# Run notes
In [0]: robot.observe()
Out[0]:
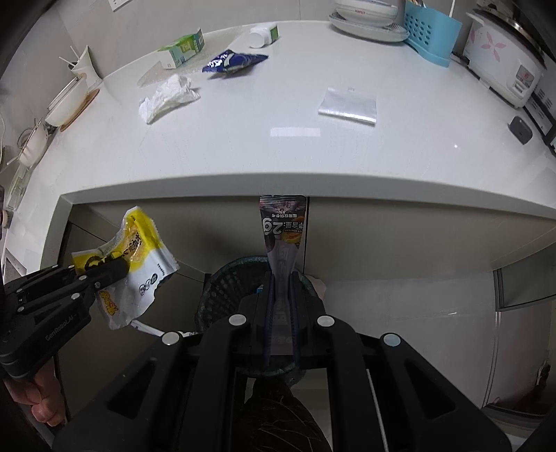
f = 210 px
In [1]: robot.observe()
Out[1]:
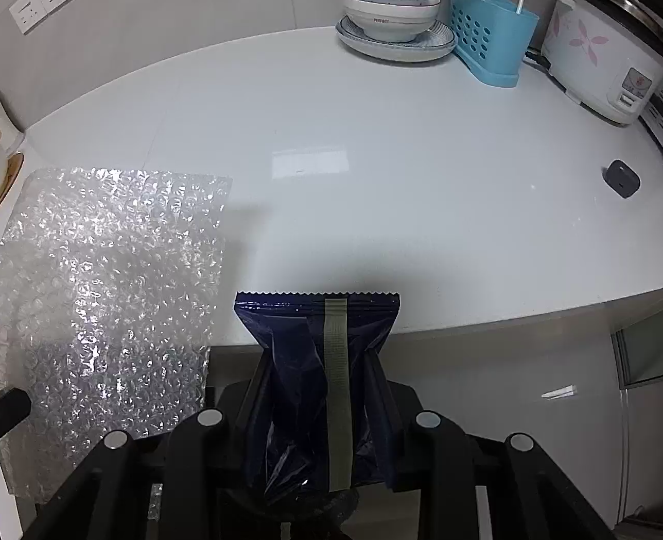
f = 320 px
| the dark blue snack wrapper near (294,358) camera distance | 11.2 cm |
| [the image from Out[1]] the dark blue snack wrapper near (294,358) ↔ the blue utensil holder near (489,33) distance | 47.0 cm |
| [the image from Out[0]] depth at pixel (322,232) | 33.4 cm |
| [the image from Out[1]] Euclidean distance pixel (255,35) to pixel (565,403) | 140.4 cm |
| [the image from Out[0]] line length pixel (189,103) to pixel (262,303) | 26.8 cm |
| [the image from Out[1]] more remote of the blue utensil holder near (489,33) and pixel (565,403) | pixel (565,403) |
